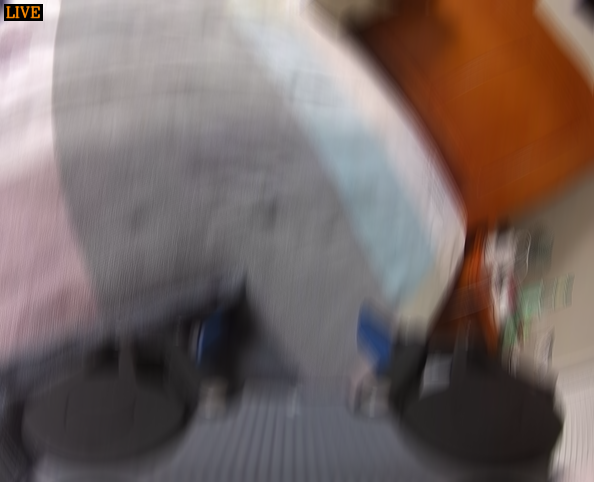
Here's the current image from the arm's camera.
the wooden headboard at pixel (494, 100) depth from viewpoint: 48.4 cm.
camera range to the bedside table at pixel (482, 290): 50.1 cm.
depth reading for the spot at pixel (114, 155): 14.1 cm.
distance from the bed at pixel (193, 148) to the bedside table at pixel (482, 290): 60.5 cm.
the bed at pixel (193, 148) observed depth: 18.2 cm.
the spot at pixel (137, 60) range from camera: 16.6 cm.
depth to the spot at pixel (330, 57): 43.1 cm.
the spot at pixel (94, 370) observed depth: 6.0 cm.
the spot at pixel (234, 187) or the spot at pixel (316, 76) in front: The spot at pixel (234, 187).
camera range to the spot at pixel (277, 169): 23.3 cm.
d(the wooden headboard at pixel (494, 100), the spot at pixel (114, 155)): 77.8 cm.
